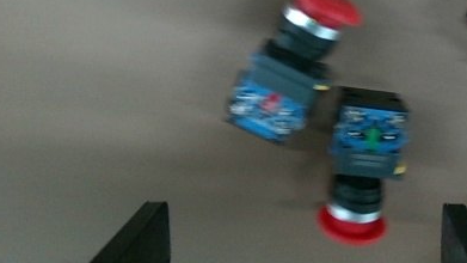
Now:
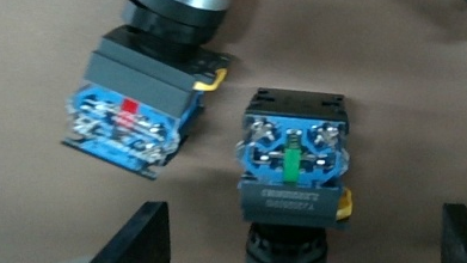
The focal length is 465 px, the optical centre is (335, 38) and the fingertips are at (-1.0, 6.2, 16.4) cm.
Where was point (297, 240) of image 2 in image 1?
[368, 187]
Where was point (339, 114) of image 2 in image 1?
[402, 107]
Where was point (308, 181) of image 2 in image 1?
[381, 149]
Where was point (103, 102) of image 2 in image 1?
[256, 94]
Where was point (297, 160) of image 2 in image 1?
[375, 136]
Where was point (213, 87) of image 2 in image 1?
[326, 88]
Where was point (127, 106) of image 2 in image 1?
[271, 98]
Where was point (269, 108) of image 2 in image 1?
[360, 102]
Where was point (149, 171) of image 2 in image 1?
[281, 140]
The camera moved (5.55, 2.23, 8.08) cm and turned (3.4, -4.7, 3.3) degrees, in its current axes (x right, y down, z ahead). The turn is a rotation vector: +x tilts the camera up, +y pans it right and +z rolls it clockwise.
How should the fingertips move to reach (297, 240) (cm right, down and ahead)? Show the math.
In image 1: (368, 187)
Lens distortion: small
Without the rotation = (368, 187) rotated by (-3.4, 4.7, -3.3) degrees = (417, 216)
Shift in x = 417 − 297 = 120 px
Pixels from centre = 417 − 335 = 82 px
Depth = (focal length × move right − pixels from centre × move ahead) / shift = (465 × 5.55 − 82 × 8.08) / 120 = (2580.75 − 662.56) / 120 = 1918.19 / 120 = 16.0 cm
Right of the camera = (x − centre x) × depth / focal length = (297 − 335) × 16.0 / 465 = -1.3 cm
Down from the camera = (y − centre y) × depth / focal length = (240 − 38) × 16.0 / 465 = 7.0 cm
Offset = (right, down, depth) − fingertips = (-1.3, 7.0, 16.0) − (-1.0, 6.2, 16.4) = (-0.3, 0.8, -0.4) cm
Between the fingers? yes
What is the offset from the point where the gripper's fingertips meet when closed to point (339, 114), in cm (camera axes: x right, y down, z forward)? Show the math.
In image 1: (402, 107)
Lens distortion: small
Without the rotation = (402, 107) rotated by (-3.4, 4.7, -3.3) degrees = (447, 132)
Shift in x = 447 − 339 = 108 px
Pixels from centre = 447 − 335 = 112 px
Depth = (focal length × move right − pixels from centre × move ahead) / shift = (465 × 5.55 − 112 × 8.08) / 108 = (2580.75 − 904.96) / 108 = 1675.79 / 108 = 15.5 cm
Right of the camera = (x − centre x) × depth / focal length = (339 − 335) × 15.5 / 465 = 0.1 cm
Down from the camera = (y − centre y) × depth / focal length = (114 − 38) × 15.5 / 465 = 2.5 cm
Offset = (right, down, depth) − fingertips = (0.1, 2.5, 15.5) − (-1.0, 6.2, 16.4) = (1.1, -3.7, -0.9) cm
Between the fingers? no
